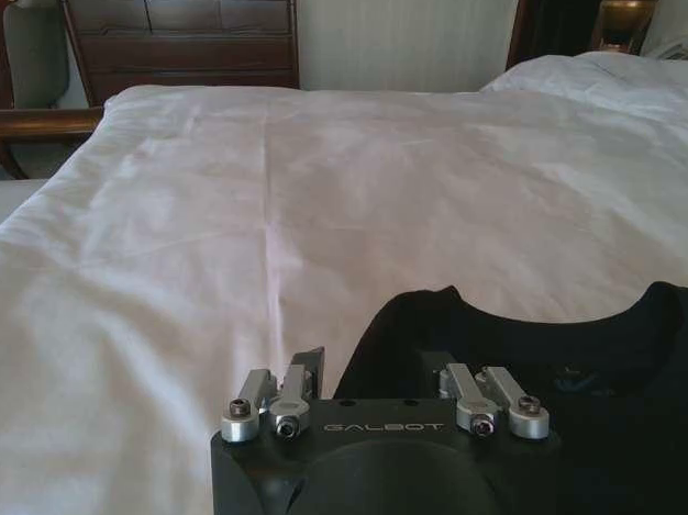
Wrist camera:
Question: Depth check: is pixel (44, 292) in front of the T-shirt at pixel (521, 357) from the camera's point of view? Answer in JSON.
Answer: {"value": false}

